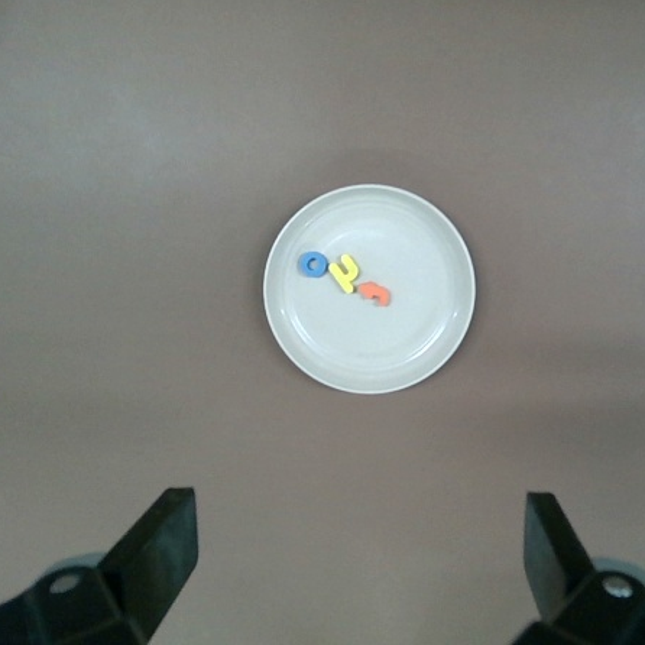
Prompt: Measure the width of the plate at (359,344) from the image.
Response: 19.9 cm

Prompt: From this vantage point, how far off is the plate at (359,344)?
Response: 55.2 cm

